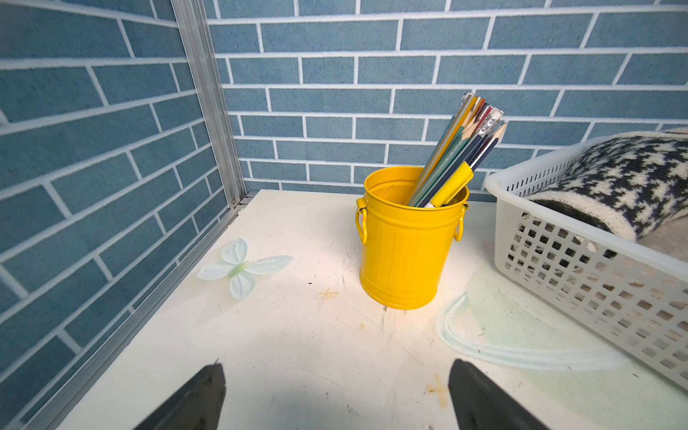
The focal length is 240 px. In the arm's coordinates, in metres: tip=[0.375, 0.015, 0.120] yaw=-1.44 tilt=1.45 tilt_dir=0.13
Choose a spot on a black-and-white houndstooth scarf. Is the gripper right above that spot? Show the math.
Black-and-white houndstooth scarf: pixel (622, 189)
Spot straight below the gripper: below the picture
Error right in the picture ≈ 0.263 m
Error up in the picture ≈ 0.153 m
Picture right, in the arm's axes = (cos(yaw), sin(yaw)) = (cos(-1.44), sin(-1.44)) = (0.130, -0.991)
Picture up, in the arm's axes = (-sin(yaw), cos(yaw)) = (0.991, 0.130)
Move = error right × picture right + error up × picture up = 0.263 × (0.130, -0.991) + 0.153 × (0.991, 0.130) = (0.186, -0.241) m
New position = tip + move = (0.375, 0.015) + (0.186, -0.241) = (0.561, -0.226) m
Distance to move = √(0.186² + (-0.241)²) = 0.304 m
Lined up (within 0.02 m)? 0.304 ≥ 0.02, so no
